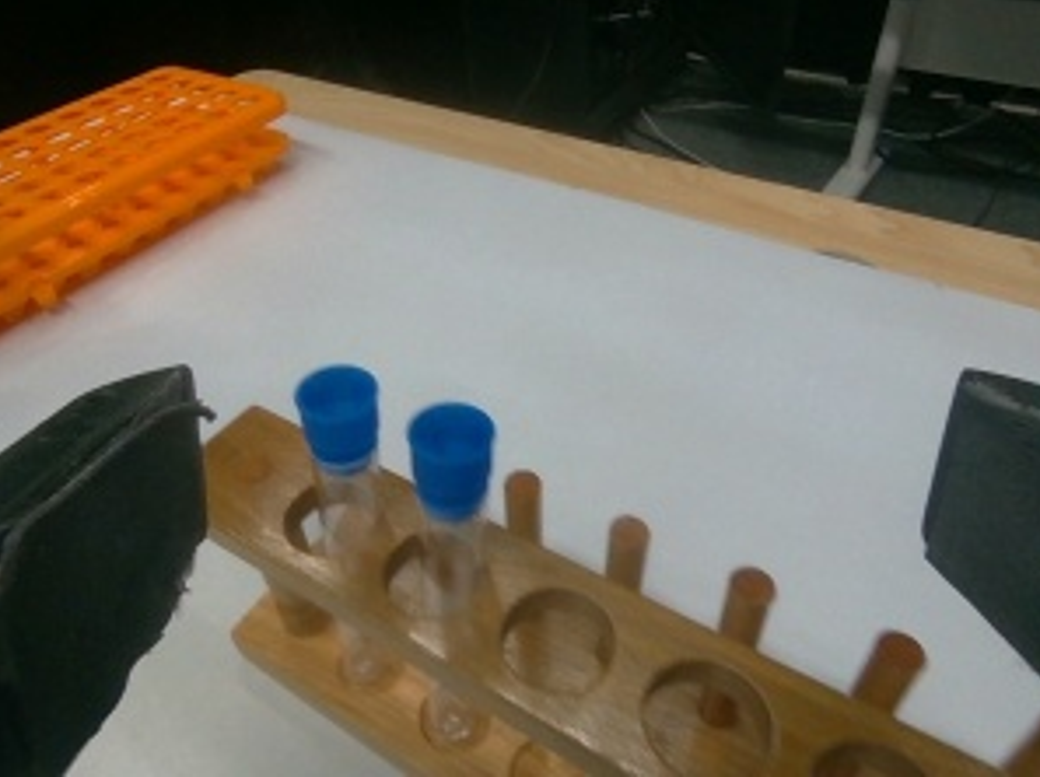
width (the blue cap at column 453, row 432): 1.3 cm
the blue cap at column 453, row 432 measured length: 2.2 cm
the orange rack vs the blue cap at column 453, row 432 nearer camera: the blue cap
